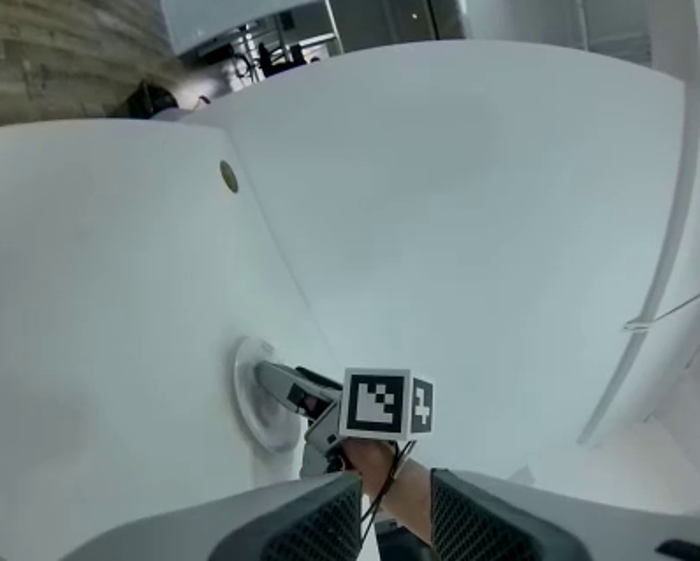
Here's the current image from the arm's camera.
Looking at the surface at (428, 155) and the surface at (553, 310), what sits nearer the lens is the surface at (428, 155).
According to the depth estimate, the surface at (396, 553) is 0.740 m from the camera.
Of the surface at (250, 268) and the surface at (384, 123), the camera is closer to the surface at (250, 268).
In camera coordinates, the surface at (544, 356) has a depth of 0.876 m.
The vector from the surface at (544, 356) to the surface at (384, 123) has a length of 1.017 m.
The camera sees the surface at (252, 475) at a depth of 0.234 m.
